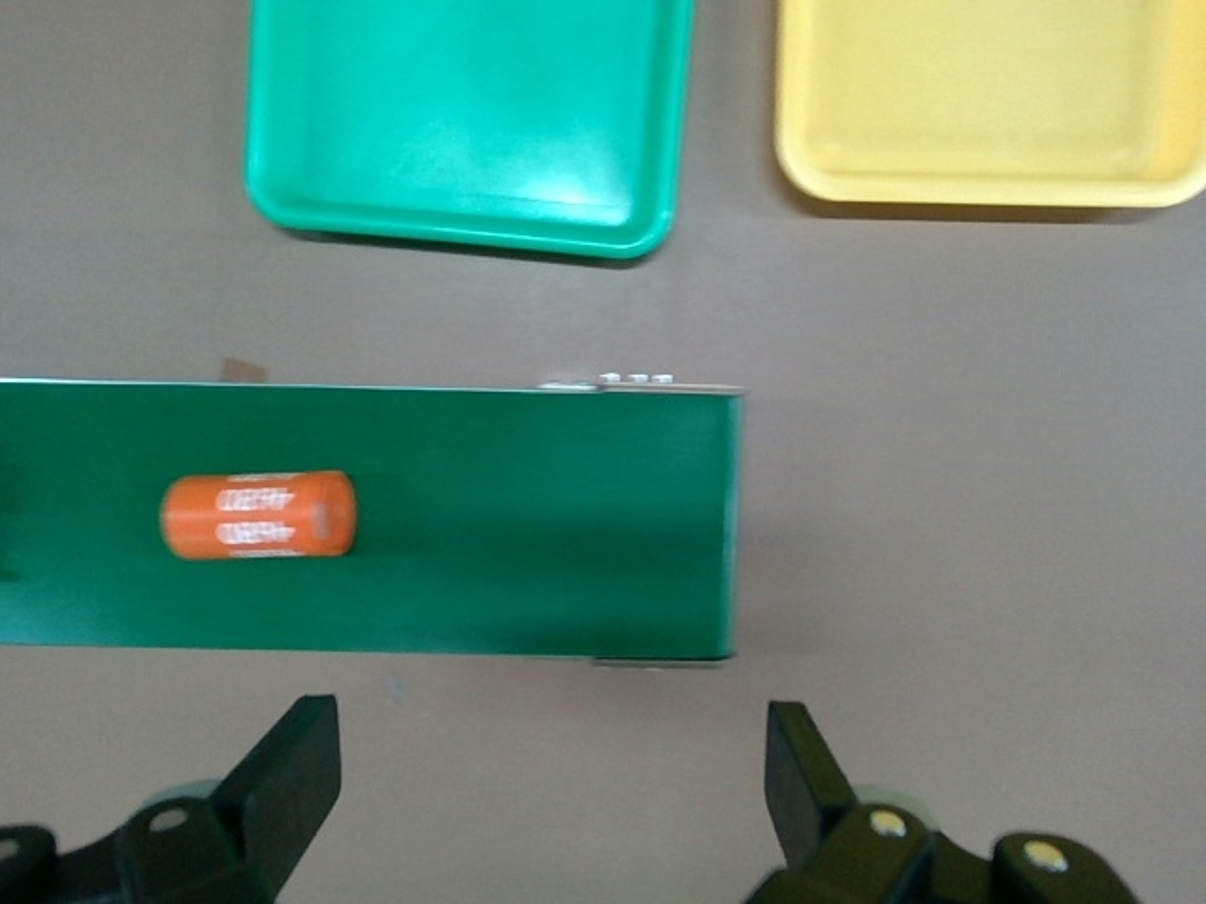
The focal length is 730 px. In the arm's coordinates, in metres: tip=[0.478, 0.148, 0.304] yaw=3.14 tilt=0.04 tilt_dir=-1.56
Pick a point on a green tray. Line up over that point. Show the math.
Green tray: pixel (541, 522)
Spot straight below the gripper: (584, 531)
Error right in the picture ≈ -0.024 m
Error up in the picture ≈ 0.005 m
Picture right, in the arm's axes = (cos(yaw), sin(yaw)) = (cos(3.14), sin(3.14)) = (-1.000, 0.002)
Picture up, in the arm's axes = (-sin(yaw), cos(yaw)) = (-0.002, -1.000)
Move = error right × picture right + error up × picture up = -0.024 × (-1.000, 0.002) + 0.005 × (-0.002, -1.000) = (0.024, -0.005) m
Target = tip + move = (0.478, 0.148) + (0.024, -0.005) = (0.502, 0.143) m
Length of the move = √(0.024² + (-0.005)²) = 0.025 m
Lined up to begin with (within 0.02 m)? 0.025 ≥ 0.02, so no
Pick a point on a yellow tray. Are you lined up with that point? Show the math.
Yellow tray: pixel (918, 102)
Spot straight below the gripper: (584, 531)
Error right in the picture ≈ 0.209 m
Error up in the picture ≈ 0.252 m
Picture right, in the arm's axes = (cos(yaw), sin(yaw)) = (cos(3.14), sin(3.14)) = (-1.000, 0.002)
Picture up, in the arm's axes = (-sin(yaw), cos(yaw)) = (-0.002, -1.000)
Move = error right × picture right + error up × picture up = 0.209 × (-1.000, 0.002) + 0.252 × (-0.002, -1.000) = (-0.210, -0.252) m
Target = tip + move = (0.478, 0.148) + (-0.210, -0.252) = (0.268, -0.104) m
Length of the move = √((-0.210)² + (-0.252)²) = 0.328 m
Lined up (within 0.02 m)? 0.328 ≥ 0.02, so no
